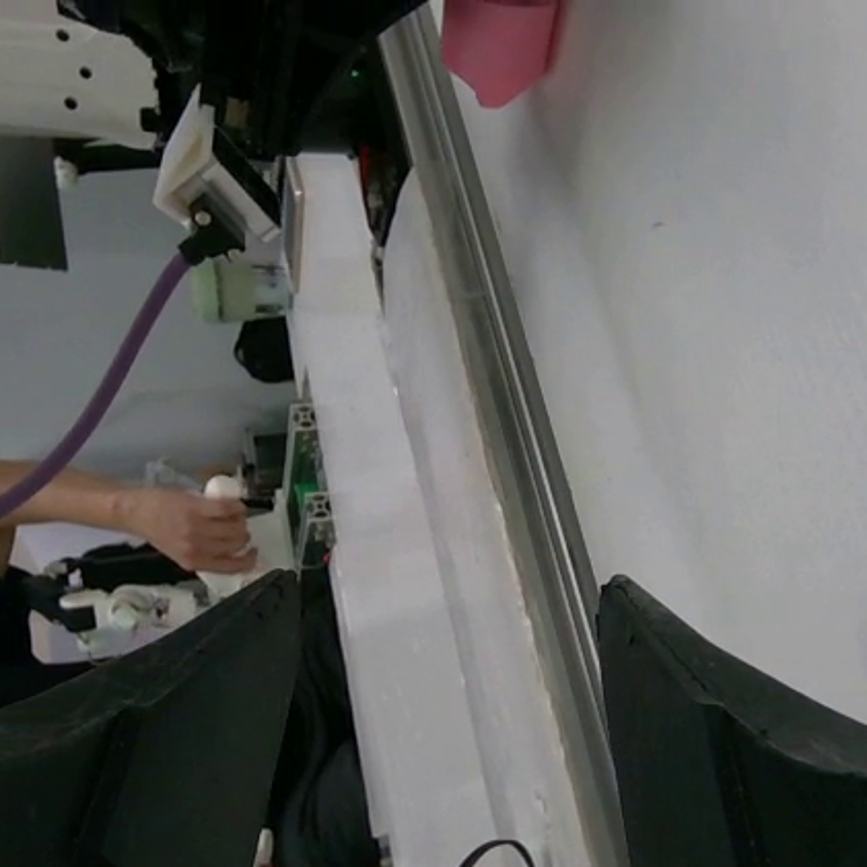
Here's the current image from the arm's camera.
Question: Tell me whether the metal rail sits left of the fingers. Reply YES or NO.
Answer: NO.

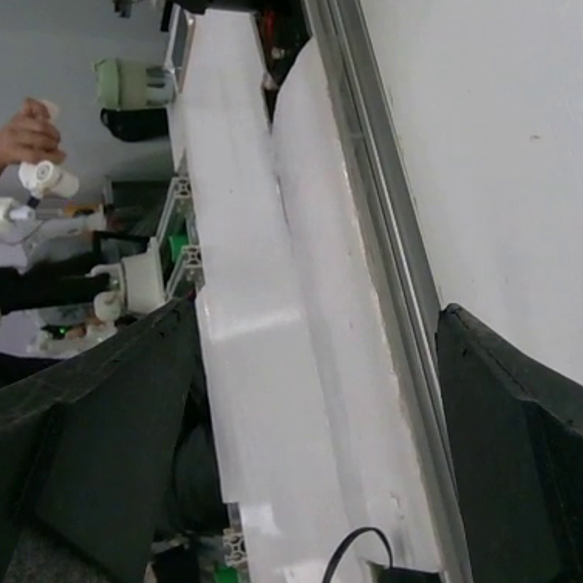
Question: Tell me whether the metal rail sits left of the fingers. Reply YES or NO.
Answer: NO.

